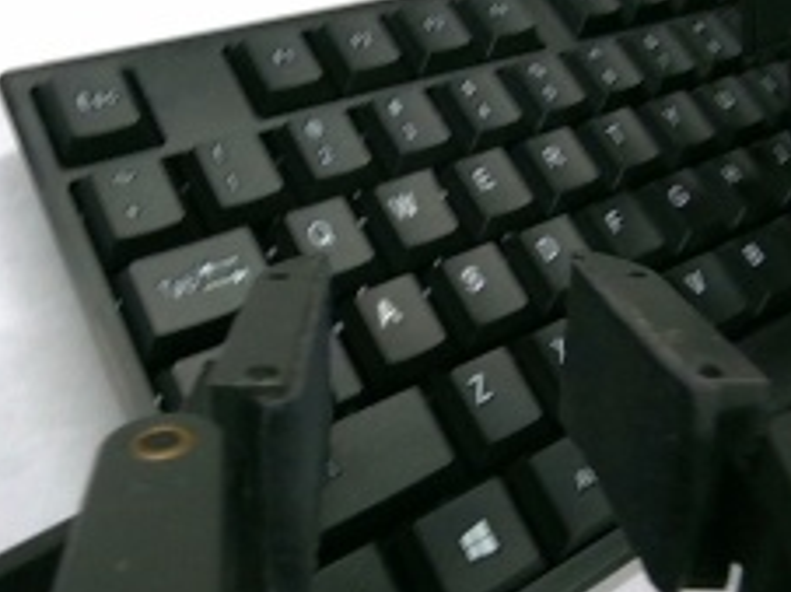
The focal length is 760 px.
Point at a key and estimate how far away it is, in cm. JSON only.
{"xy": [183, 288], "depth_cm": 12.7}
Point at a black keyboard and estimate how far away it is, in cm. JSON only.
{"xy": [446, 134], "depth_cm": 15.7}
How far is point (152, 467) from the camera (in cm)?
6.5
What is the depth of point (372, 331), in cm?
13.2
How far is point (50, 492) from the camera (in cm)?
12.5
